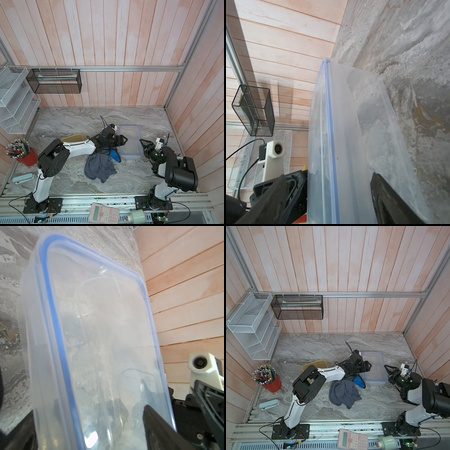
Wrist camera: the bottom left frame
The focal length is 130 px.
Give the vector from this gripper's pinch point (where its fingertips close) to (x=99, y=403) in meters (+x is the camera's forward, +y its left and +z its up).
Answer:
(0.097, 0.007, -0.042)

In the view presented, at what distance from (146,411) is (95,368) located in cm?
11.4

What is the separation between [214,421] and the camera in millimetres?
146

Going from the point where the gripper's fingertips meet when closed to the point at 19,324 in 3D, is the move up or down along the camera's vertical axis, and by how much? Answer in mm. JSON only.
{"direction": "up", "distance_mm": 66}

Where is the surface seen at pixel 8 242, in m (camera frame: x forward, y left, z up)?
(0.125, 0.114, 0.099)

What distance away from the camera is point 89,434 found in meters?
0.167

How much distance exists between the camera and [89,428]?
169mm

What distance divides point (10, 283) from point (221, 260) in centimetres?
51.3

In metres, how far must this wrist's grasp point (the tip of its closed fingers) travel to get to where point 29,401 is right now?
0.074

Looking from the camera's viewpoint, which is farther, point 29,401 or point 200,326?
point 200,326

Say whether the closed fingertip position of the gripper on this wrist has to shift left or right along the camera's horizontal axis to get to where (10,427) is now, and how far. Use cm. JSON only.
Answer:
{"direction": "left", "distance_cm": 7.9}

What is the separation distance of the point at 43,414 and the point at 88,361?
0.343 feet

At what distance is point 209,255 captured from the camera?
1.349 ft

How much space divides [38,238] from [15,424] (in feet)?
0.665

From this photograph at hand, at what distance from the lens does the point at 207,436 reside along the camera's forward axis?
0.620 ft

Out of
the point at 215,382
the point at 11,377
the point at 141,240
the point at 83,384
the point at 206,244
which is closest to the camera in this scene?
the point at 11,377

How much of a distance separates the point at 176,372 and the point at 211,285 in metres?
0.284

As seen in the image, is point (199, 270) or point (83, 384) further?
point (199, 270)

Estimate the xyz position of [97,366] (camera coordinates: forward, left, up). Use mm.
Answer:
(202, 24, -44)

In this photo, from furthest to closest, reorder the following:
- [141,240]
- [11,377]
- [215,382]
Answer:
[141,240]
[215,382]
[11,377]

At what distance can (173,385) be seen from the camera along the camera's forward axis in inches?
20.57

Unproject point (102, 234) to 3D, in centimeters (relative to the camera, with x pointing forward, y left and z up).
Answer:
(28.1, 2.3, 21.4)

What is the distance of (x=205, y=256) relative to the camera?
0.416m

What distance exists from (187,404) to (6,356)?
0.258m

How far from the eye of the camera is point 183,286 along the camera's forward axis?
1.491 ft

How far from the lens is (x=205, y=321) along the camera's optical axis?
0.443 meters

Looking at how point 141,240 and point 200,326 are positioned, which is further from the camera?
point 141,240
